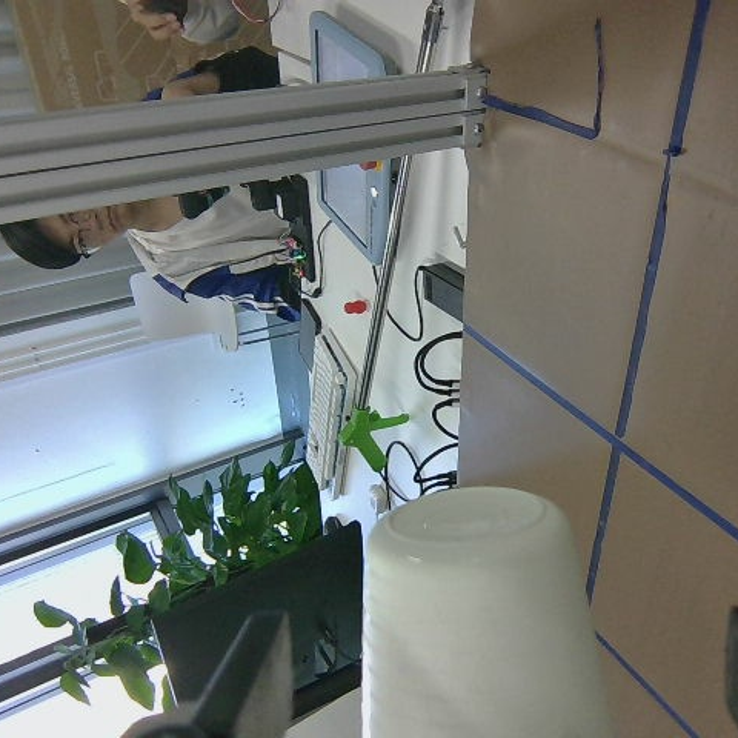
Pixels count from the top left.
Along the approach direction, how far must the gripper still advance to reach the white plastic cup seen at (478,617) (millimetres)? around 11mm
